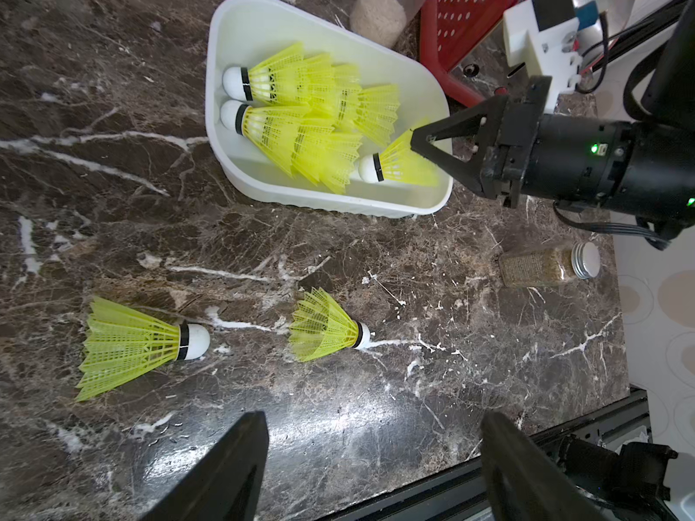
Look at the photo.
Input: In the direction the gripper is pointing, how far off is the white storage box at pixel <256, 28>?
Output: About 10.2in
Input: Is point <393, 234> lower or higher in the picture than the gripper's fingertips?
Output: Higher
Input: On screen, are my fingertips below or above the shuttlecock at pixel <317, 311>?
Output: Below
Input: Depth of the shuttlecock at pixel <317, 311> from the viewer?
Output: About 12.0in
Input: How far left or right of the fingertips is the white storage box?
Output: Left by 4.1in
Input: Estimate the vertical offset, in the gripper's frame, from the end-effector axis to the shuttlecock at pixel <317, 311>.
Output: Down by 3.7in
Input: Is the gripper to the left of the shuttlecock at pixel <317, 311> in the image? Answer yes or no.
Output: No
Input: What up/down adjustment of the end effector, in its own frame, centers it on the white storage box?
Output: Up by 5.7in
